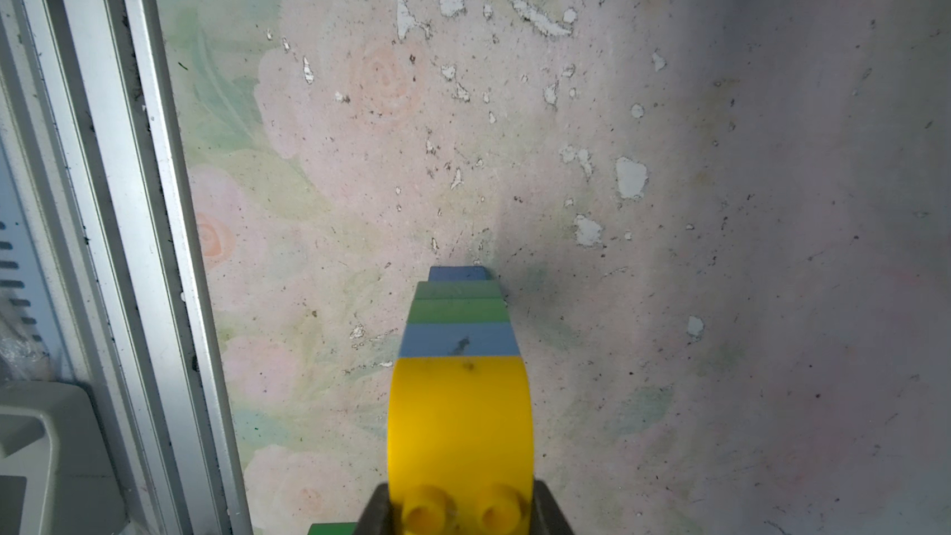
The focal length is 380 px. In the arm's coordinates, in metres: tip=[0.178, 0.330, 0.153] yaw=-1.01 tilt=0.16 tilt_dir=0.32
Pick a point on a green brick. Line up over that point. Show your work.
Green brick: pixel (429, 309)
Going straight down, the gripper lands at: (453, 498)
Offset right in the image ≈ -0.006 m
Offset up in the image ≈ 0.032 m
Image right, in the arm's axes = (cos(yaw), sin(yaw)) = (cos(-1.01), sin(-1.01)) = (0.532, -0.847)
Image up, in the arm's axes = (-sin(yaw), cos(yaw)) = (0.847, 0.532)
Move = offset right × image right + offset up × image up = -0.006 × (0.532, -0.847) + 0.032 × (0.847, 0.532) = (0.024, 0.022) m
New position = tip + move = (0.178, 0.330) + (0.024, 0.022) = (0.202, 0.352) m
Distance to move = √(0.024² + 0.022²) = 0.033 m
Lined up before moving (within 0.02 m)? 0.033 ≥ 0.02, so no
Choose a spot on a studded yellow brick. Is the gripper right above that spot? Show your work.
Studded yellow brick: pixel (459, 414)
Going straight down, the gripper lands at: (453, 498)
Offset right in the image ≈ 0.001 m
Offset up in the image ≈ 0.026 m
Image right, in the arm's axes = (cos(yaw), sin(yaw)) = (cos(-1.01), sin(-1.01)) = (0.532, -0.847)
Image up, in the arm's axes = (-sin(yaw), cos(yaw)) = (0.847, 0.532)
Move = offset right × image right + offset up × image up = 0.001 × (0.532, -0.847) + 0.026 × (0.847, 0.532) = (0.023, 0.013) m
New position = tip + move = (0.178, 0.330) + (0.023, 0.013) = (0.201, 0.343) m
Distance to move = √(0.023² + 0.013²) = 0.026 m
Lined up (within 0.02 m)? 0.026 ≥ 0.02, so no
